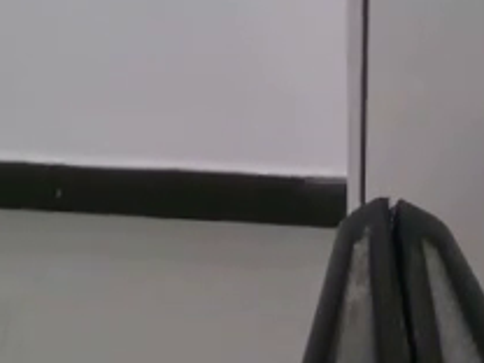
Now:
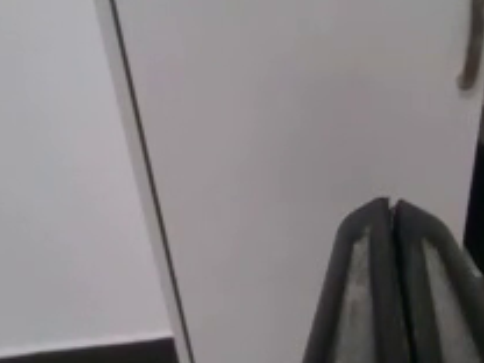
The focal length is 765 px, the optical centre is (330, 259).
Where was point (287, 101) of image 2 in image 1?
out of view
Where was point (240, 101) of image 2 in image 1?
out of view
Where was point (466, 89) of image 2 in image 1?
out of view
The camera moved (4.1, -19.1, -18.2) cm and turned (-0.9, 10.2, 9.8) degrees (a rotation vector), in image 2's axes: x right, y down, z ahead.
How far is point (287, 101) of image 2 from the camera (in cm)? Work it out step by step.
In image 1: out of view, so can't triangulate
Depth ≈ 49.5 cm
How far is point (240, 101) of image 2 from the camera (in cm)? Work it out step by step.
In image 1: out of view, so can't triangulate
Depth ≈ 48.7 cm
